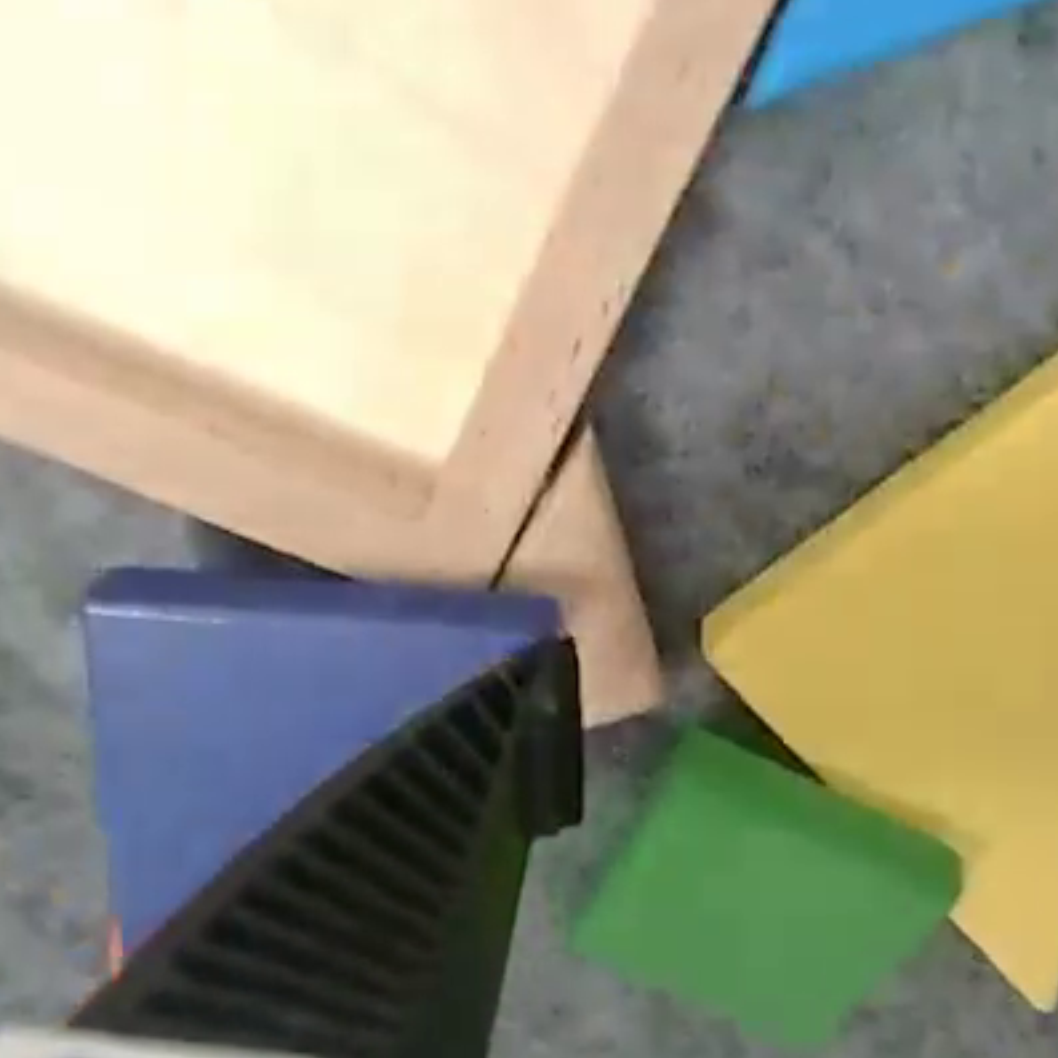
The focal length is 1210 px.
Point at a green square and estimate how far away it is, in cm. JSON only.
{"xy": [763, 896], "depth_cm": 14.1}
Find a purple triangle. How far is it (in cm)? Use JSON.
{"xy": [270, 707], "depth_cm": 12.4}
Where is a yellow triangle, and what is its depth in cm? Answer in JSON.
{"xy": [1003, 608], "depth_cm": 13.2}
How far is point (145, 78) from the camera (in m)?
0.114
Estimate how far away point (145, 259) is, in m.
0.120
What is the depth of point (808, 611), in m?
0.132
